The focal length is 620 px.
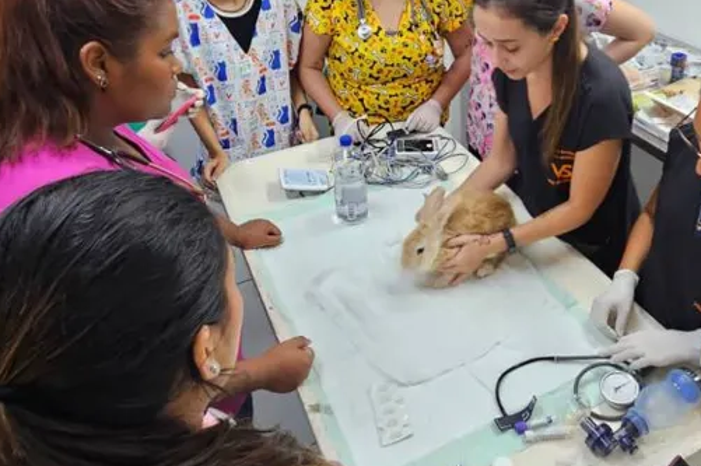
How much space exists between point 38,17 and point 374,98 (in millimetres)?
1274

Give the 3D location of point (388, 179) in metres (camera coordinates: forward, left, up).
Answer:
(1.78, -0.11, 0.16)

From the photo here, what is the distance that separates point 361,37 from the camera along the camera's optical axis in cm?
206

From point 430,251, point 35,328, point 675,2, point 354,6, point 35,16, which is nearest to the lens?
point 35,328

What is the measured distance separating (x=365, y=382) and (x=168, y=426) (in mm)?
600

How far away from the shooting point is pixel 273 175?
73.7 inches

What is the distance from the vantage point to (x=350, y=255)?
1.52 metres

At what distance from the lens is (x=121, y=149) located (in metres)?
1.27

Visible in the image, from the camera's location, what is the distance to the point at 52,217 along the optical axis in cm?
61

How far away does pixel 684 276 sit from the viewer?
1.20 m

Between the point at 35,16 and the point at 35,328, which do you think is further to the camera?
the point at 35,16

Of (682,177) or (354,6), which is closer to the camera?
(682,177)

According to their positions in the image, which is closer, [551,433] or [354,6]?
[551,433]

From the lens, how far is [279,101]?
2229 mm

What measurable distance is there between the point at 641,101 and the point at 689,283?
1294mm

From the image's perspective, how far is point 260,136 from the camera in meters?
2.26

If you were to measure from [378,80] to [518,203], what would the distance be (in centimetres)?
77

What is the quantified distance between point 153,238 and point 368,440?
0.64m

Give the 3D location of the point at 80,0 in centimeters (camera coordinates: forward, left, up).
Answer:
(104, 43, 38)

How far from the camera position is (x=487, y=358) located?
47.5 inches

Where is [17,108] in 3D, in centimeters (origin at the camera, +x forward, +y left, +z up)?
(107, 54, 21)

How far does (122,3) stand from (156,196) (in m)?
0.57

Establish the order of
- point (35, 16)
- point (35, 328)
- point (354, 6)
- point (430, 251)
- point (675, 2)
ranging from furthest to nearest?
point (675, 2)
point (354, 6)
point (430, 251)
point (35, 16)
point (35, 328)
